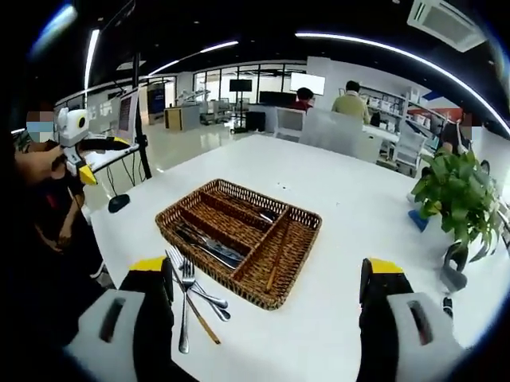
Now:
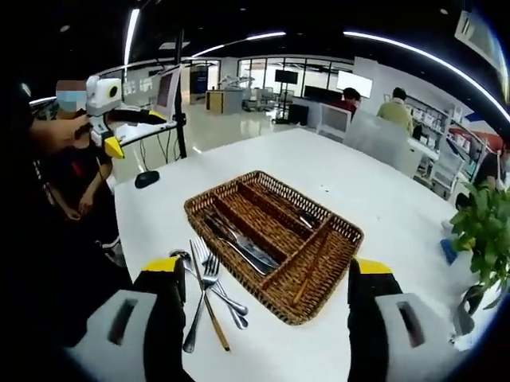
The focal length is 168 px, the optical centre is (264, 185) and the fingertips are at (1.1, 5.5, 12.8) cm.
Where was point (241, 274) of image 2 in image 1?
[215, 272]
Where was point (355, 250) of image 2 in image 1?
[314, 234]
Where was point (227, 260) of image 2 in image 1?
[200, 261]
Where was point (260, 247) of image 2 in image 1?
[228, 245]
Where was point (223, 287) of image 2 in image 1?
[201, 286]
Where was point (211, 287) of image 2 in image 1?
[191, 288]
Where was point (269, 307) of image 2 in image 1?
[245, 296]
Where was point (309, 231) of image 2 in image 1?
[269, 224]
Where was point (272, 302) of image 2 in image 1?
[246, 290]
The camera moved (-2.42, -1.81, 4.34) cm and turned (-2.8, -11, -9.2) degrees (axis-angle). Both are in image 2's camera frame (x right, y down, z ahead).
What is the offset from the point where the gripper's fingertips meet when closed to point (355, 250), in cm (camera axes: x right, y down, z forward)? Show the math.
Match in image 1: (314, 234)
Lens distortion: too large to triangulate
Depth by eye ≈ 29.2 cm
Right of the camera ≈ 18.5 cm
Down from the camera ≈ 13.4 cm
From the fingertips = (right, down, depth) - fingertips = (18.5, 13.4, 29.2) - (1.1, 5.5, 12.8) = (17.4, 7.9, 16.4) cm
Would closing now pinch that exact spot? no
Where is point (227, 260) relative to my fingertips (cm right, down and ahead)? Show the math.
Match in image 1: (200, 261)
Lens distortion: too large to triangulate
Depth by eye ≈ 26.8 cm
Right of the camera ≈ -6.5 cm
Down from the camera ≈ 13.2 cm
From the fingertips = (right, down, depth) - fingertips = (-6.5, 13.2, 26.8) - (1.1, 5.5, 12.8) = (-7.6, 7.7, 14.0) cm
Would closing now pinch that exact spot? no
